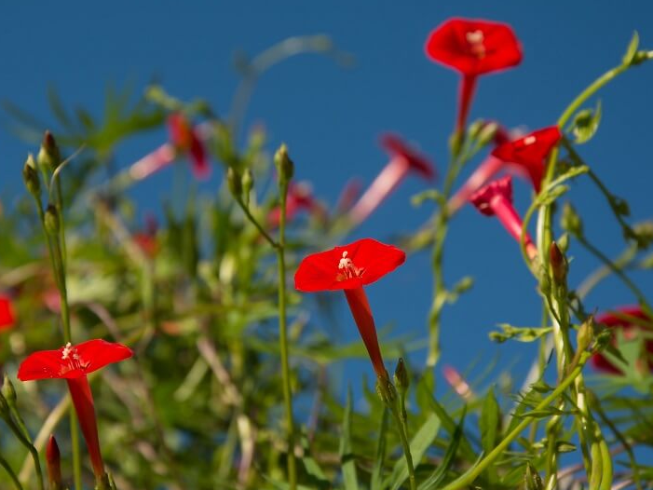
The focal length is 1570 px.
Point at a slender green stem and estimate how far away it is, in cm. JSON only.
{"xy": [285, 353], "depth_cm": 37.5}
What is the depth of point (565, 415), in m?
0.347
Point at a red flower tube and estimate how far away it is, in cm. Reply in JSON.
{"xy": [352, 284], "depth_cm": 32.8}
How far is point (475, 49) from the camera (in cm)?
43.1
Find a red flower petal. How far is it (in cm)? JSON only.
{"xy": [72, 360], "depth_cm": 33.8}
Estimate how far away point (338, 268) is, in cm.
33.7
